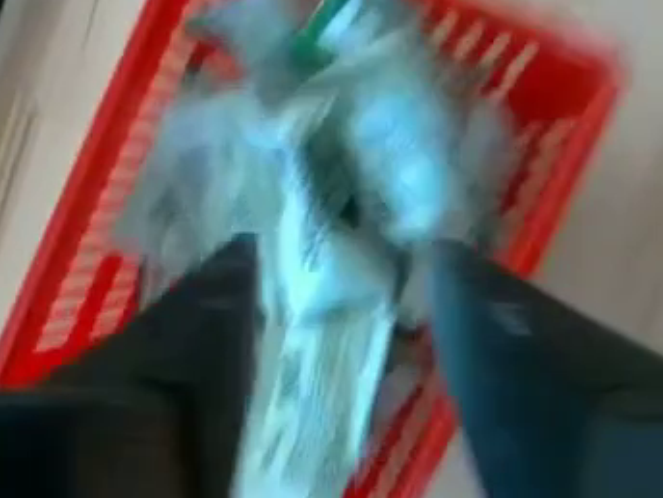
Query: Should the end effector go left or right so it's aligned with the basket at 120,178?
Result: left
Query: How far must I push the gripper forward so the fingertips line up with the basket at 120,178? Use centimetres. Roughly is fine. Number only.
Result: 7
